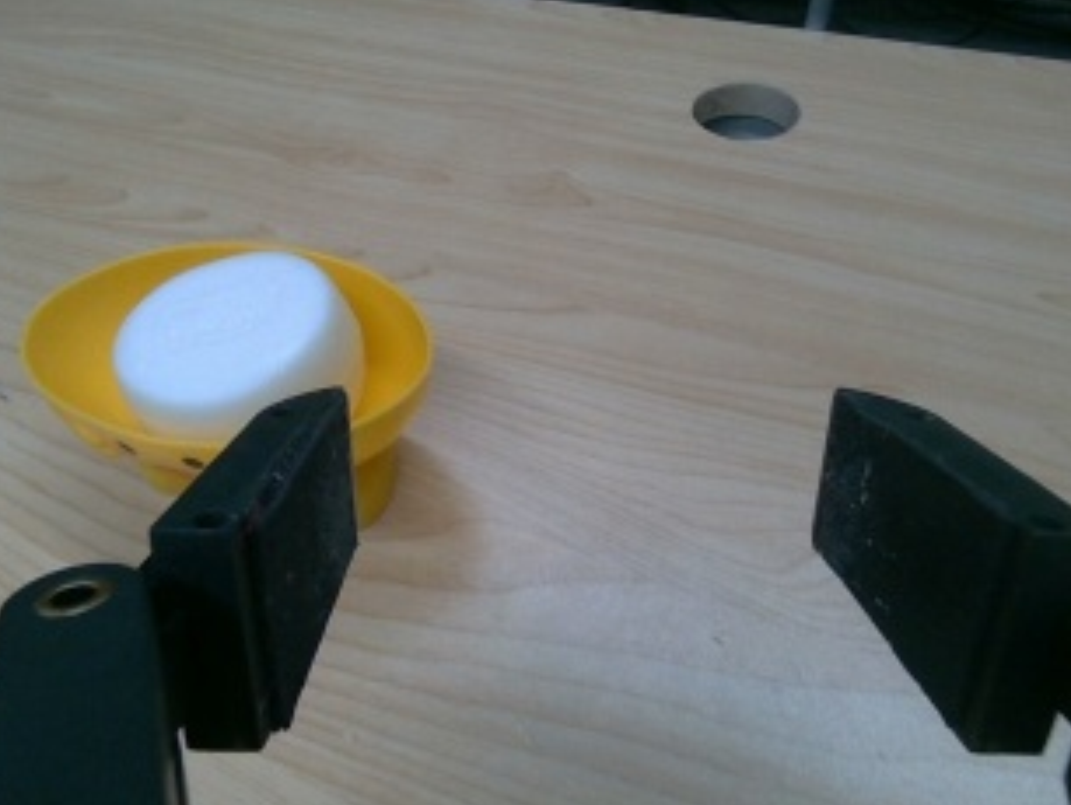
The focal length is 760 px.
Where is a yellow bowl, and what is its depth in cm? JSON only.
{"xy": [75, 323], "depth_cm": 23.4}
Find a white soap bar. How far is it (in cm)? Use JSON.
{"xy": [239, 337], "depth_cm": 20.3}
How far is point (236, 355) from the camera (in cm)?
19.9
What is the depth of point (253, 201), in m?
0.35
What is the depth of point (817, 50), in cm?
39.0
